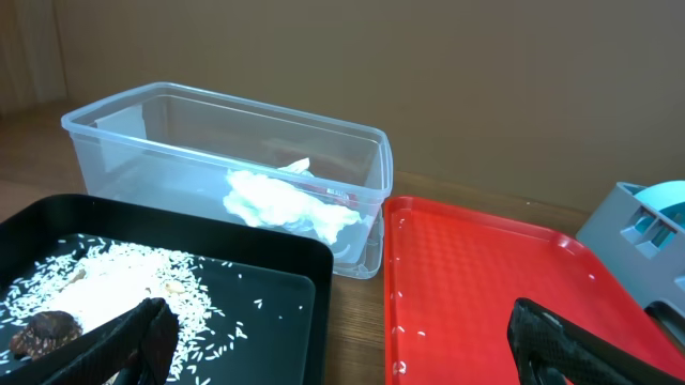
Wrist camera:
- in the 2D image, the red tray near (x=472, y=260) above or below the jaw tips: Above.
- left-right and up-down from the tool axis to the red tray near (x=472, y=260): 0.160 m right / 0.191 m down.
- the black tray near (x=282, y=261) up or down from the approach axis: Down.
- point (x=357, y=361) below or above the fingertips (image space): Below.
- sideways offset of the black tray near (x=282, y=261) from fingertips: 0.060 m left.
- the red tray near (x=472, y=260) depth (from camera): 0.429 m.
